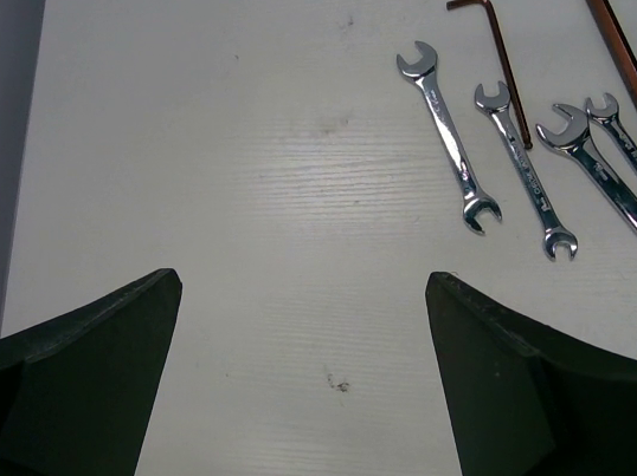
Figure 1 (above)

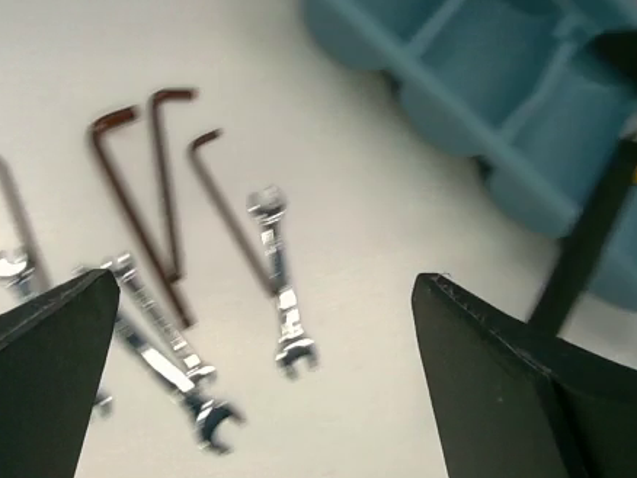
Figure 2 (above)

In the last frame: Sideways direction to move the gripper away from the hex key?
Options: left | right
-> right
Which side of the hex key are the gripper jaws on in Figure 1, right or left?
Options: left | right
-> left
